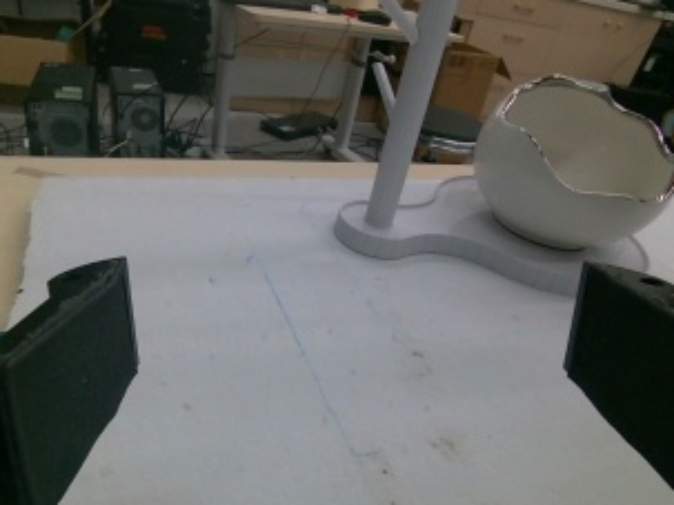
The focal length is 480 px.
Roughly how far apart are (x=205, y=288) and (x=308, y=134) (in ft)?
7.14

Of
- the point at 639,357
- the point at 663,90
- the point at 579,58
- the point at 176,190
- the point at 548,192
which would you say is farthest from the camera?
the point at 663,90

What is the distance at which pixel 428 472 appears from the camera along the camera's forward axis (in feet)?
0.64

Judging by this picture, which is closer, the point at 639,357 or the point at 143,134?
the point at 639,357

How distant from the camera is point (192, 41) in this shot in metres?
2.49

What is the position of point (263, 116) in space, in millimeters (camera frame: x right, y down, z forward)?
(-387, -709, 2496)

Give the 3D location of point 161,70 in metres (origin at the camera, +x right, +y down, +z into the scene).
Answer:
(-0.941, -0.977, 2.508)

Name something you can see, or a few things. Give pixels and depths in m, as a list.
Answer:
- white egg-shaped bowl (572, 170): 0.413 m

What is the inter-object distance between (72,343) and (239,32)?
190.3cm

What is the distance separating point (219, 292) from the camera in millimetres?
262

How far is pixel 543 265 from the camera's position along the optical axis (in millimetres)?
338

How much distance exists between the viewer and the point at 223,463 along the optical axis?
17.9cm

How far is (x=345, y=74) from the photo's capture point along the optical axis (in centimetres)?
201.4

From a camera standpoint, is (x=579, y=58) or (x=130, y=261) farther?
(x=579, y=58)

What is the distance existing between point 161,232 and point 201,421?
14.6 centimetres

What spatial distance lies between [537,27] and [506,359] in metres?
3.29

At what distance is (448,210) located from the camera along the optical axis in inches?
15.08

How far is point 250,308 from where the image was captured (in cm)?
25.7
